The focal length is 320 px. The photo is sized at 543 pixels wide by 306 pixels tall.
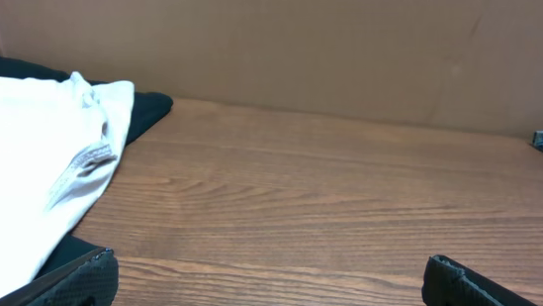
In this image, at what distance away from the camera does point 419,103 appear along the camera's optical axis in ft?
2.03

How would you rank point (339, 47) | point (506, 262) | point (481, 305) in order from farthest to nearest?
point (339, 47), point (506, 262), point (481, 305)

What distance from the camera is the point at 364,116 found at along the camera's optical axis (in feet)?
2.08

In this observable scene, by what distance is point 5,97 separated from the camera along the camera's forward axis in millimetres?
454

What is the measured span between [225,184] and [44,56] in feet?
1.43

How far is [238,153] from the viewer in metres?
0.46

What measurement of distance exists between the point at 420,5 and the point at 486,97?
0.783ft

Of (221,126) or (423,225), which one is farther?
(221,126)

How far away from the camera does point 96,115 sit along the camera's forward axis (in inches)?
15.90

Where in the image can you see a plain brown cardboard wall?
(350,45)

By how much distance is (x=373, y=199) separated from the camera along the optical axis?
1.347 feet

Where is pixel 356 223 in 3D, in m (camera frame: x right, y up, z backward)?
(0.097, -0.080, -0.367)

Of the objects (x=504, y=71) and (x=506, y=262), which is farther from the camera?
(x=504, y=71)

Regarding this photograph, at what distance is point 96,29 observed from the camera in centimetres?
53.8

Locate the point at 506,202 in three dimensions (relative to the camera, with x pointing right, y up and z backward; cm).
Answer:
(33.0, -6.9, -44.4)

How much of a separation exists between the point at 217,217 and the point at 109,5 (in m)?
0.41

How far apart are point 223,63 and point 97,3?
8.61 inches

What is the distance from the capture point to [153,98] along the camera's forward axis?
53.2cm
